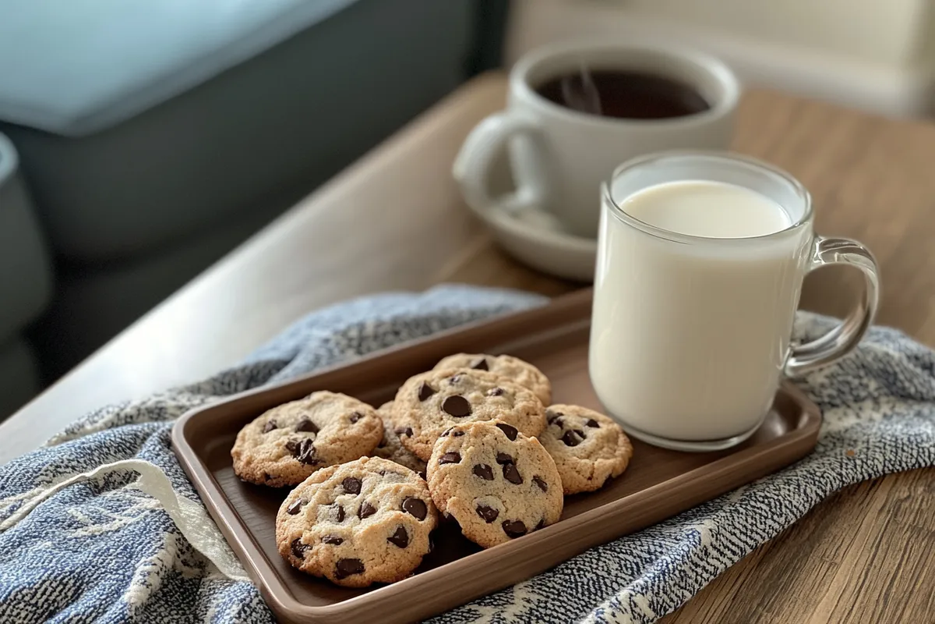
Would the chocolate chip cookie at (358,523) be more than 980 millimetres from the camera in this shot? No.
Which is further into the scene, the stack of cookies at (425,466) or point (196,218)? Point (196,218).
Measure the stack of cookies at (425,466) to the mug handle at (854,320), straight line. 190 millimetres.
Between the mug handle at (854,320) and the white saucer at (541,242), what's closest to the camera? The mug handle.
